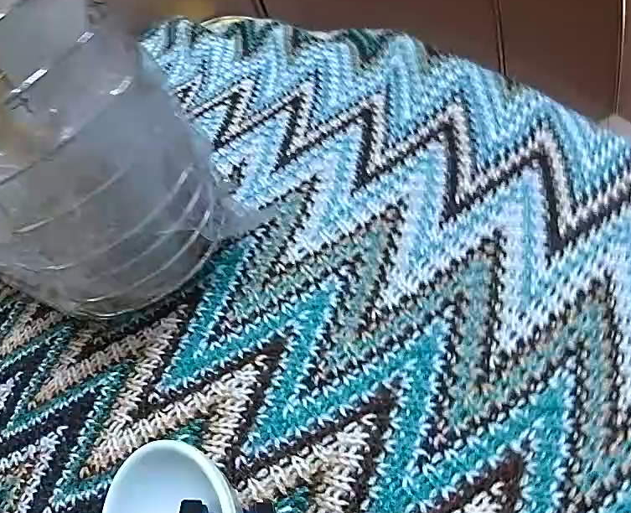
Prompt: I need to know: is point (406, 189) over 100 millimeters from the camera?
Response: yes

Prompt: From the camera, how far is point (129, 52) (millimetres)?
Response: 124 millimeters

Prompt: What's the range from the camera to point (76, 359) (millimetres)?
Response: 164 millimeters

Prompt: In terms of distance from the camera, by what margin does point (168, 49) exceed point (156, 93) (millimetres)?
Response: 203 millimeters

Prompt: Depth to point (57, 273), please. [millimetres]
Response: 148 millimeters

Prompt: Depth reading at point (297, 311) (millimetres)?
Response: 156 millimeters

